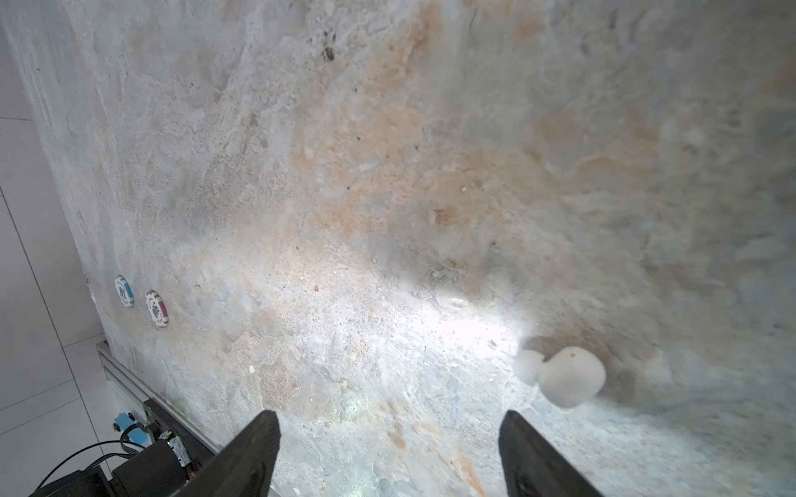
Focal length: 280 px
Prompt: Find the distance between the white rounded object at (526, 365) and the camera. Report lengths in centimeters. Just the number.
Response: 11.2

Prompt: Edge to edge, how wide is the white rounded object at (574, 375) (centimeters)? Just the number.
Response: 2.4

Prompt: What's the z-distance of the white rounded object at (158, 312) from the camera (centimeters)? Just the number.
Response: 30.4

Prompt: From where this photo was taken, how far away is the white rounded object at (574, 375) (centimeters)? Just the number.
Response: 10.3

